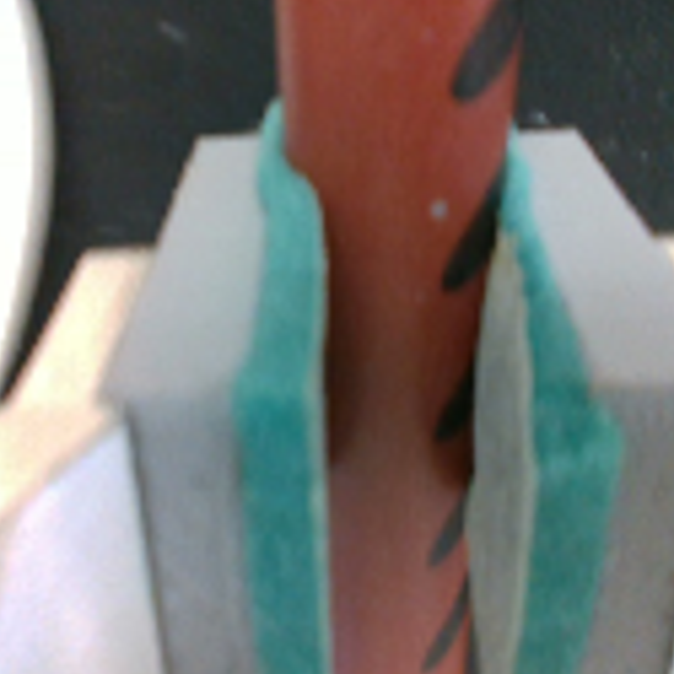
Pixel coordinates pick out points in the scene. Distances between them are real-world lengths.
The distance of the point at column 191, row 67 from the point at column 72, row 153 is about 42 mm.
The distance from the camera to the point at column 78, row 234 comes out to 210 mm.
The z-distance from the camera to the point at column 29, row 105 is 191 mm.
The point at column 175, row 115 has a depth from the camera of 199 mm.
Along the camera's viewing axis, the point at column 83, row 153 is 202 mm out.
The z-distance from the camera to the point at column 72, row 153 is 201 mm.
